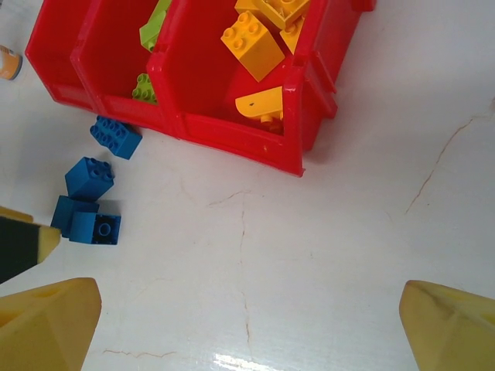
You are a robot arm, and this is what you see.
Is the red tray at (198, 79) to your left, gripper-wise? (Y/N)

Y

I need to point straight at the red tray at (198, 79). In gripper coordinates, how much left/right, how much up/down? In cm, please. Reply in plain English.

In the tool frame, pointing the fingers straight at the red tray at (198, 79) calls for a shift of 4.3cm to the left and 3.8cm up.

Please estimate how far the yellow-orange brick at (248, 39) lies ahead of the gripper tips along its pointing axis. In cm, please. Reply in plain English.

The axial distance from the jaws to the yellow-orange brick at (248, 39) is 19.5cm.

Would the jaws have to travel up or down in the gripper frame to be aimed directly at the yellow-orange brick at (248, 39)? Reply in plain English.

For pointing at the yellow-orange brick at (248, 39), the required vertical shift in the gripper frame is up.

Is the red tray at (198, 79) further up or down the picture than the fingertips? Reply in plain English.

In the picture, the red tray at (198, 79) appears further up.

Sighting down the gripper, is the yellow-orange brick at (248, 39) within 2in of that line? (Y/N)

N

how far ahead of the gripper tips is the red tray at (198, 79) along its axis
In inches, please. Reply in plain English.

Moving straight along its axis, the tool tip reaches the level of the red tray at (198, 79) after 7.8in.

